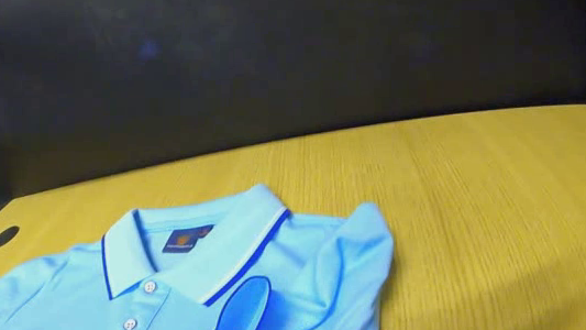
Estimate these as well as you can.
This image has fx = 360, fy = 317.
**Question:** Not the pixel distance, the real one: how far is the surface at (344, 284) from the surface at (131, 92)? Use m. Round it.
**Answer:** 0.34 m

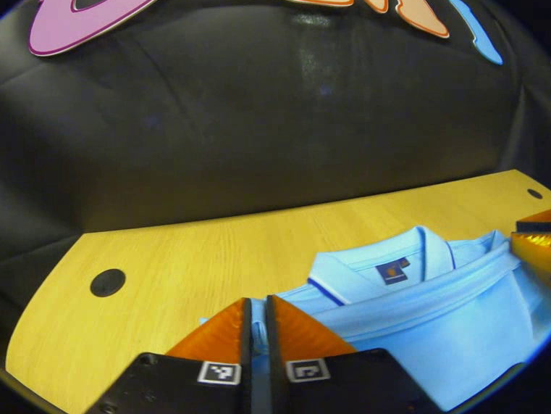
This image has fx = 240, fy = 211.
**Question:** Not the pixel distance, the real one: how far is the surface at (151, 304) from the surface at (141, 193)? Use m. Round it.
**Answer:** 0.15 m

